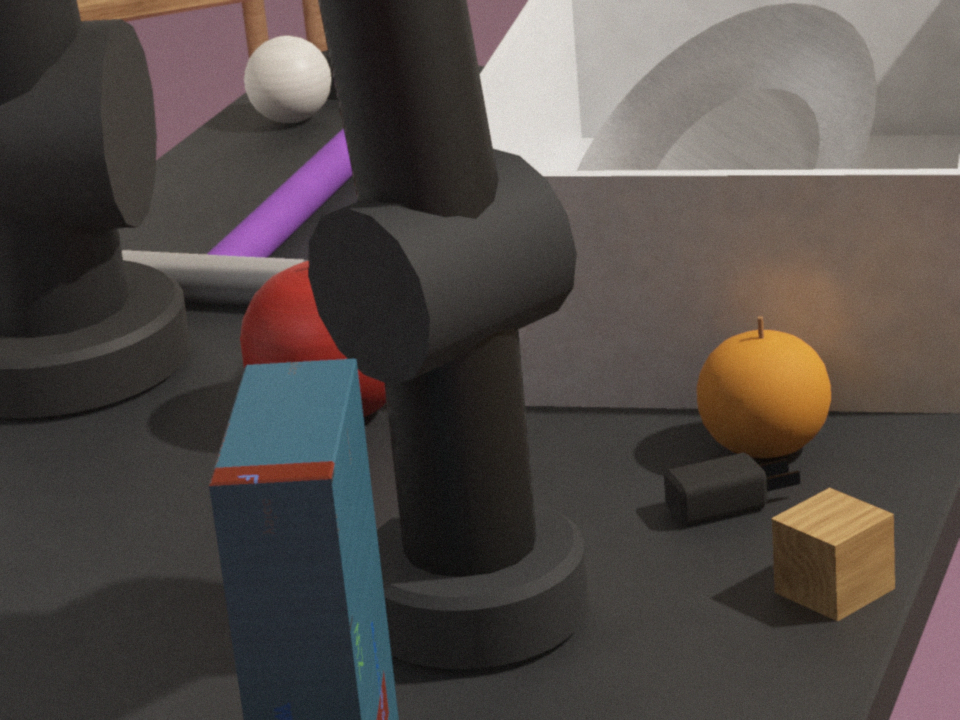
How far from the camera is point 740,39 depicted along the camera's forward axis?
132.0cm

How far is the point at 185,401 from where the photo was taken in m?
1.240

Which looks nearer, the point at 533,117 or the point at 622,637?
the point at 622,637

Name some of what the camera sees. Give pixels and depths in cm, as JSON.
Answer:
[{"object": "block", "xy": [833, 553], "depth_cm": 98.2}]

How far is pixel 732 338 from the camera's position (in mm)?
1124

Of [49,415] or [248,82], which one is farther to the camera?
[248,82]

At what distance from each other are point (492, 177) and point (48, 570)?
0.299 m

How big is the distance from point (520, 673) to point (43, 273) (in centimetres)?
38.2

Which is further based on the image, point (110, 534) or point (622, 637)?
point (110, 534)

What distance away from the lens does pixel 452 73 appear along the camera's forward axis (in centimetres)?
91.1

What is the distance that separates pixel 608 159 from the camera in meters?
1.346

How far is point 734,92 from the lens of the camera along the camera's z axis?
1316 millimetres

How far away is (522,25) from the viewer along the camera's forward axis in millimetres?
1368

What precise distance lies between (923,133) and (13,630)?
2.274 feet

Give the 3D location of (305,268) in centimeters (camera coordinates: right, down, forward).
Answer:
(-8.4, -4.4, 118.2)

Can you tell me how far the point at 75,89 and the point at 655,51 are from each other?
445 mm

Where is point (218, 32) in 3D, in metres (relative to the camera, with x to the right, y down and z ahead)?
(-0.433, -0.542, 4.065)

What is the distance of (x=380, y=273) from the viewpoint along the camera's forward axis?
92.1 cm
